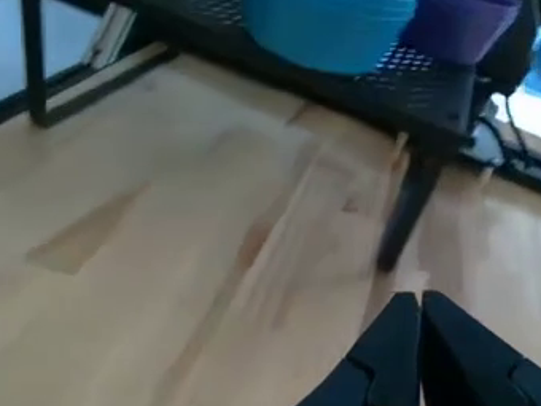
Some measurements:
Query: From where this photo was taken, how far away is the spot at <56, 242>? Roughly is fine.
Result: Around 37 cm
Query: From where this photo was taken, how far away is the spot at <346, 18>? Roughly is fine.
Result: Around 30 cm
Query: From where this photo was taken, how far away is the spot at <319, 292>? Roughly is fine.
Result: Around 38 cm
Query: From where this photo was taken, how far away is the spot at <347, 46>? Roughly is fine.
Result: Around 32 cm
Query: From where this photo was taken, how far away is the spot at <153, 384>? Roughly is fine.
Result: Around 30 cm
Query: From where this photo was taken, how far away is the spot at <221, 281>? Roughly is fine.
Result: Around 37 cm
